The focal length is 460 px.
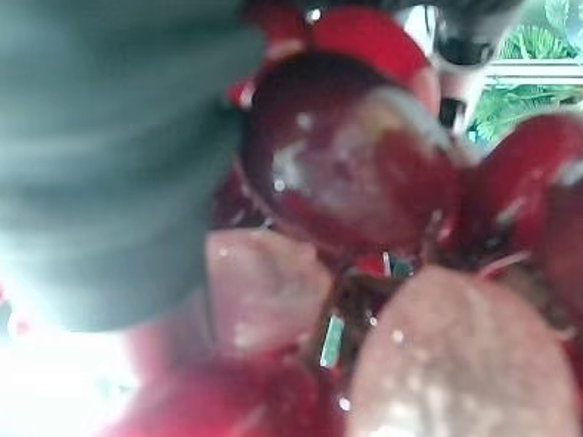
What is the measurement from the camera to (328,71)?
6.0 cm

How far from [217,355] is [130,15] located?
1.54 inches

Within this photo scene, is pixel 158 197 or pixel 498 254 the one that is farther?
pixel 498 254

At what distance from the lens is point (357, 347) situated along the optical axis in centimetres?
6.8

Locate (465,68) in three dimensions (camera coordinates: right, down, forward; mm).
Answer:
(40, -34, 109)

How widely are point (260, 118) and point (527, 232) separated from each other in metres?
0.044

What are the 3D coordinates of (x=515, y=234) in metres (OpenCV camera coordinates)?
(0.034, 0.002, 0.072)

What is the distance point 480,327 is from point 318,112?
0.035 m

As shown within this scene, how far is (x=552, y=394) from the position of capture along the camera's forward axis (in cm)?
5.5

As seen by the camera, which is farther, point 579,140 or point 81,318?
point 579,140

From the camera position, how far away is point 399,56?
0.083 meters

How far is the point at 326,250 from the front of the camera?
0.230 feet

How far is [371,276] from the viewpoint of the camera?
0.078 m

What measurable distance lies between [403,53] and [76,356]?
0.070 m

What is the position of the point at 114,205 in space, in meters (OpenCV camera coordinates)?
(-0.017, -0.001, 0.045)

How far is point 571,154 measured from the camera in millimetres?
68

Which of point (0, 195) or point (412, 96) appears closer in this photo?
point (0, 195)

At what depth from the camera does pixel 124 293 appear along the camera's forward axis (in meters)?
0.050

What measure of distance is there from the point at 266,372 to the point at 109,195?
0.029 meters

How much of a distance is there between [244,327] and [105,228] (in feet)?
0.092

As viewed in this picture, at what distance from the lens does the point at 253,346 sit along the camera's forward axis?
2.60 inches
